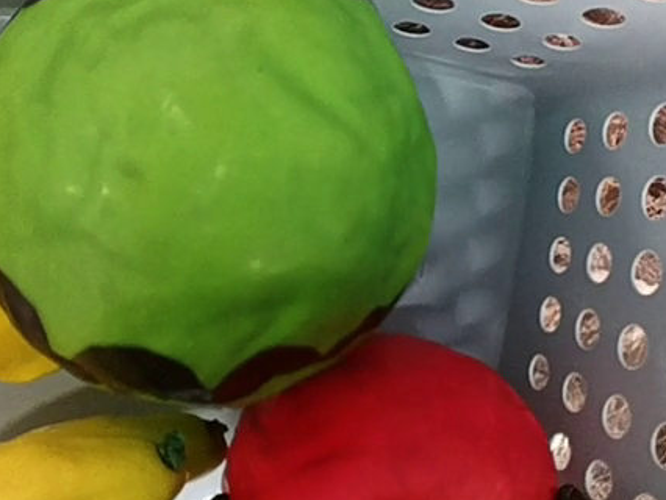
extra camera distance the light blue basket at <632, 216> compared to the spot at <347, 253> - 3 cm
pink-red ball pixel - <388, 482>
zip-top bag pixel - not in the image
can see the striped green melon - yes
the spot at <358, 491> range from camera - 7 cm
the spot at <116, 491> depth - 8 cm
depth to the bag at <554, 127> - not in the image
